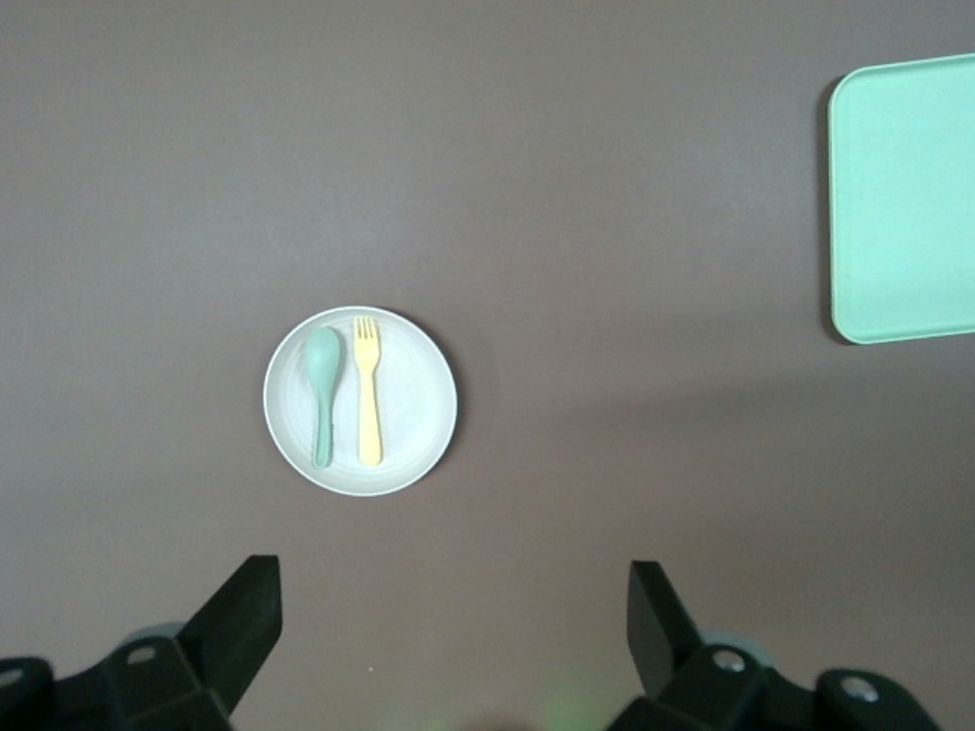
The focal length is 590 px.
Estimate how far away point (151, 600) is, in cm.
66.6
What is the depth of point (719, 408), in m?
0.620
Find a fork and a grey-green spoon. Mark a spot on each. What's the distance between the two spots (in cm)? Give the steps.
Fork: pixel (367, 334), depth: about 60.7 cm
Grey-green spoon: pixel (323, 351), depth: about 59.6 cm
Offset in the image plane: about 4.6 cm
Depth offset = 60.7 - 59.6 = 1.1 cm
Straight-line distance = sqrt(offset in the image plane^2 + depth offset^2) = sqrt(4.6^2 + 1.1^2) = 4.7 cm
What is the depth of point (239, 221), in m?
0.597
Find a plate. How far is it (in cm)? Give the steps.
Pixel: (415, 379)
Edges: (264, 401), (456, 401)
Size in pixels = 456 - 264 = 192 px
Actual size: about 20.0 cm
Distance from the camera = focal length * actual size / size in pixels = 590 * 20.0 / 192 = 61.5 cm
